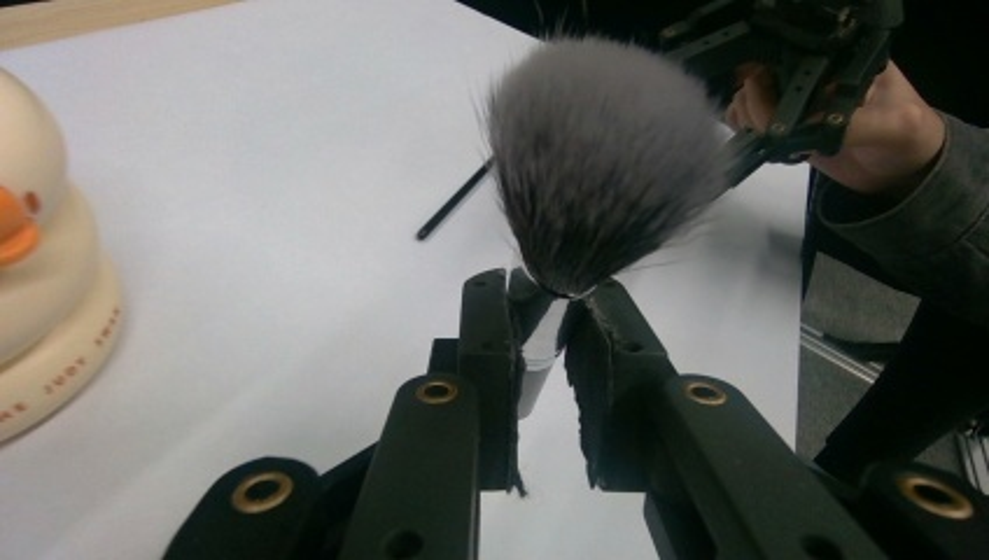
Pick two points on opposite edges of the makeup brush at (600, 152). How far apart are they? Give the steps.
Physical size ≈ 3.0 cm
Endpoints: (500, 194), (709, 107)
Apparent size = √((709 − 500)² + (194 − 107)²) = 226 px
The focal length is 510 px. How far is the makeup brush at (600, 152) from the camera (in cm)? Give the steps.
Depth = focal length × physical size / apparent size = 510 × 3.0 / 226 = 6.8 cm
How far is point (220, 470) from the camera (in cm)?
18.2
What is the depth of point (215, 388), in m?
0.20
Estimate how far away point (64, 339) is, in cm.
16.5
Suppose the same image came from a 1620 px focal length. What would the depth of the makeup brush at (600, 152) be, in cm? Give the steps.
Depth = focal length × physical size / apparent size = 1620 × 3.0 / 226 = 21.5 cm
